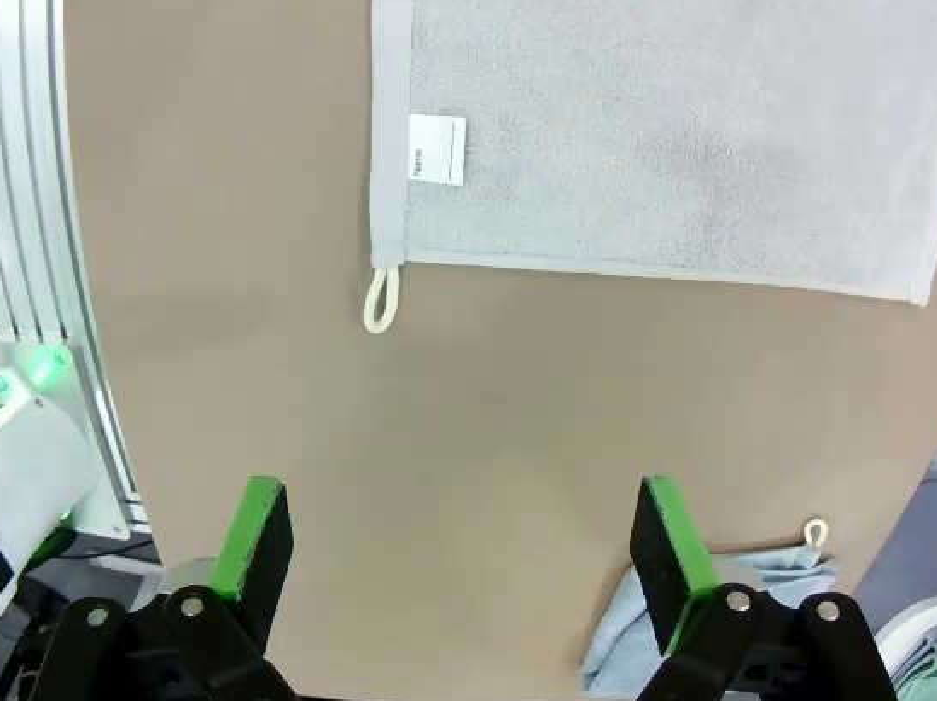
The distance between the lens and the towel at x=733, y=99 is 0.262 m.
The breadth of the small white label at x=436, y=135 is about 0.025 m.
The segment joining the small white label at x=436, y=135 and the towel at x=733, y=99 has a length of 0.146 m.
